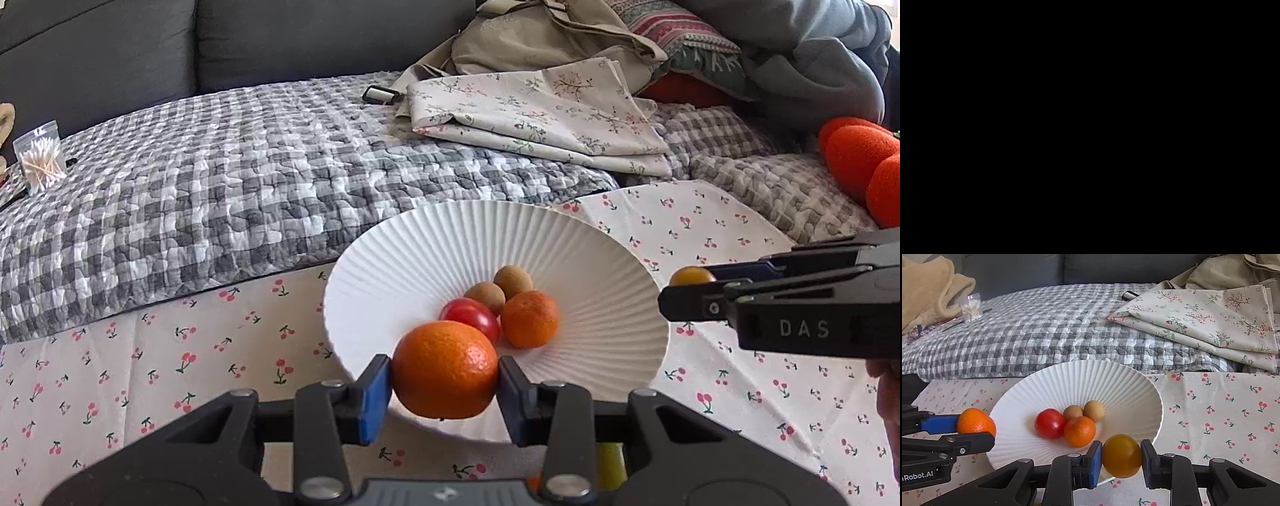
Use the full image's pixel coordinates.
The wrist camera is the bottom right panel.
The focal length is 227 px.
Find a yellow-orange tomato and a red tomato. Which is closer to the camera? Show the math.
Yellow-orange tomato: at (1121, 456), depth ≈ 12.3 cm
Red tomato: at (1050, 423), depth ≈ 25.4 cm
Comparison: 12.3 < 25.4
Answer: yellow-orange tomato
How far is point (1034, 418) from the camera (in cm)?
28.4
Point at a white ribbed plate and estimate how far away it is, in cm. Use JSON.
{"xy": [1061, 381], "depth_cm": 32.3}
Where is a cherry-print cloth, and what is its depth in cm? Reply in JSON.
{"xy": [1244, 418], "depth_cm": 26.4}
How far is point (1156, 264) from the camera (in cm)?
67.6
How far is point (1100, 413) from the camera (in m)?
0.27
